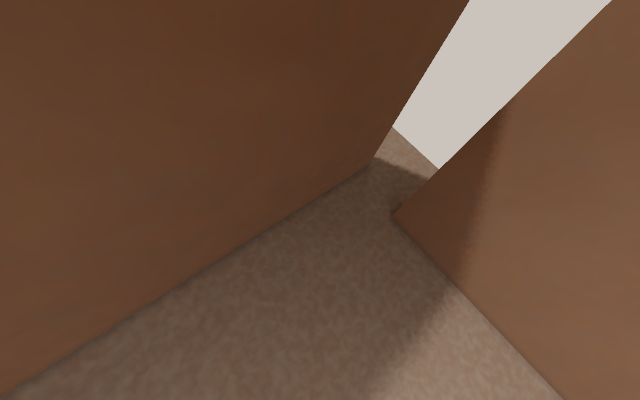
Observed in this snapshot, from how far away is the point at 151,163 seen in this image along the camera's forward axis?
600 millimetres

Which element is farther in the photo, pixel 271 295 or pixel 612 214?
pixel 271 295

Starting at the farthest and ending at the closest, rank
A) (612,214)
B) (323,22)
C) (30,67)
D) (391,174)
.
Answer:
(391,174) → (612,214) → (323,22) → (30,67)

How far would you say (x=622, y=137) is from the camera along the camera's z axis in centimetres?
76.0

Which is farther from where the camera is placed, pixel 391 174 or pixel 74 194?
pixel 391 174

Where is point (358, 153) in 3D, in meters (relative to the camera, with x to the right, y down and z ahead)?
(0.236, -0.285, 1.569)

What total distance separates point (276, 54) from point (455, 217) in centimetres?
118.0

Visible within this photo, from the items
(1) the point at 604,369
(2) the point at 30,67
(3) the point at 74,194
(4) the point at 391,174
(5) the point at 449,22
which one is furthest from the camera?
(4) the point at 391,174

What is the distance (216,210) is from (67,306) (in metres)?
0.52

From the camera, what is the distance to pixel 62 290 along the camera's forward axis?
2.392ft

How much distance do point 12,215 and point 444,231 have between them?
5.264 feet

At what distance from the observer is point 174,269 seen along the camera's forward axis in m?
1.10

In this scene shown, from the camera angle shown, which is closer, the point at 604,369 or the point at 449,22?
the point at 449,22

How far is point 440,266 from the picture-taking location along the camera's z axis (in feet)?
5.25

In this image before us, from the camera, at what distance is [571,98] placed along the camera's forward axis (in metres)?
0.80

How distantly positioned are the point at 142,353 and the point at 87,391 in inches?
7.92

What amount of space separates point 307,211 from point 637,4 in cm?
142.6

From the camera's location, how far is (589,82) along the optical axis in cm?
75.7

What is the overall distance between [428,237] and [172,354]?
1.45 metres

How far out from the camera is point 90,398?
39.37 inches

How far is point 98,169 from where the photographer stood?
0.52 meters

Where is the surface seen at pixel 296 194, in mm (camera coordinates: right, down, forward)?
(-128, -30, 1394)

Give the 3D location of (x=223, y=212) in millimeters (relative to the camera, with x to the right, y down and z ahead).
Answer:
(-379, 49, 1007)
